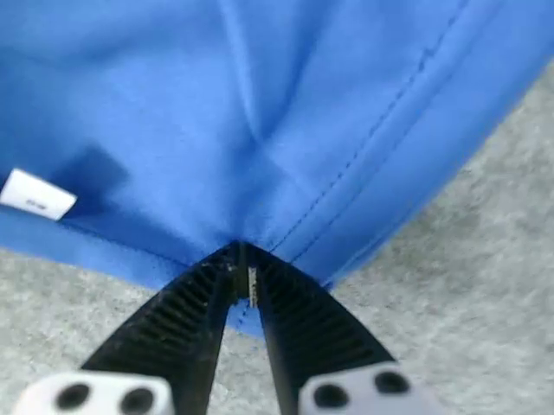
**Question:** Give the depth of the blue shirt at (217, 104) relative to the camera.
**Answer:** Approx. 10.7cm.

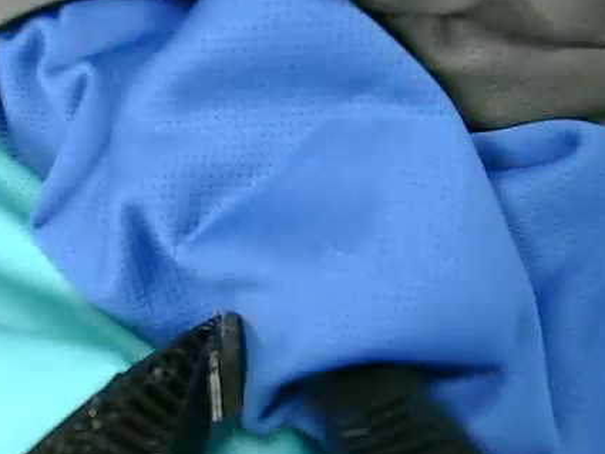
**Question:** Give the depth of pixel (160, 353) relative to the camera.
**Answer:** Approx. 11.6cm.

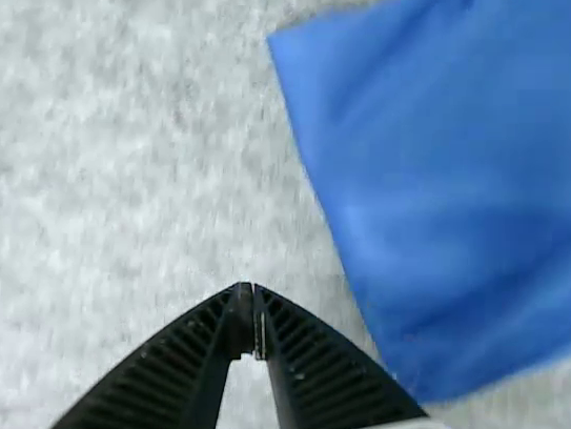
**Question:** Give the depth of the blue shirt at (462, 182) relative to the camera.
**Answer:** Approx. 17.5cm.

